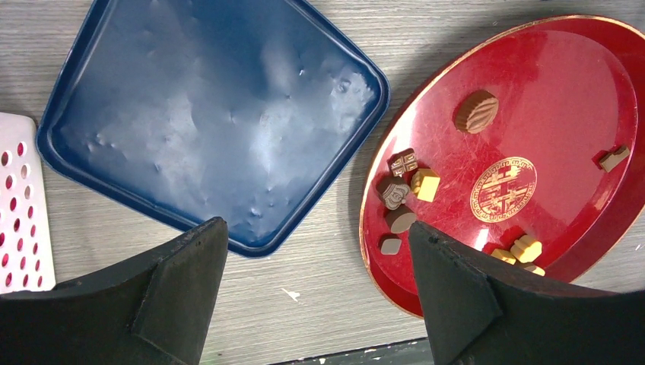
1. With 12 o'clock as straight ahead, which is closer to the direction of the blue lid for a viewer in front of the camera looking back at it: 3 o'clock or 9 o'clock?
3 o'clock
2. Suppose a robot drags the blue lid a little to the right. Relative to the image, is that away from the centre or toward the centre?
toward the centre
